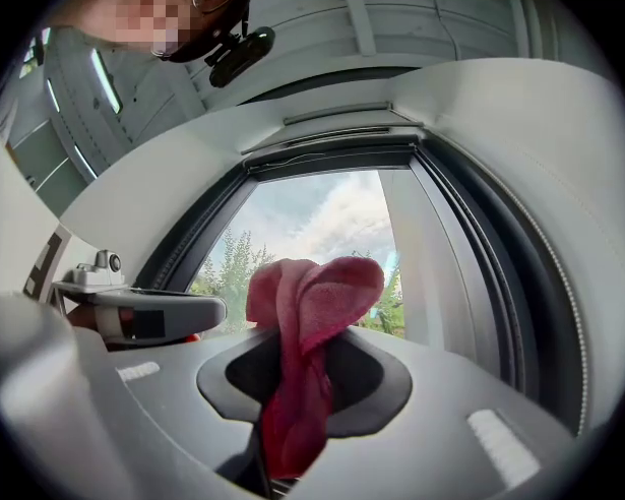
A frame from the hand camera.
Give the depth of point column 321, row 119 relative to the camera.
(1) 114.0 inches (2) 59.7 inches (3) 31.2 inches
3
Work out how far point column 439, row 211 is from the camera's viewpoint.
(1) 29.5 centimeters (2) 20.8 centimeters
1
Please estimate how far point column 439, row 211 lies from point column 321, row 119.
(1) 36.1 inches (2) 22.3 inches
1
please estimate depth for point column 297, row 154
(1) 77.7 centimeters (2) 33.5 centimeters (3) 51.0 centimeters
3
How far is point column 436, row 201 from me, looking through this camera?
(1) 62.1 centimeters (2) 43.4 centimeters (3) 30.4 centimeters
3
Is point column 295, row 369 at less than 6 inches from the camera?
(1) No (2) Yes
2
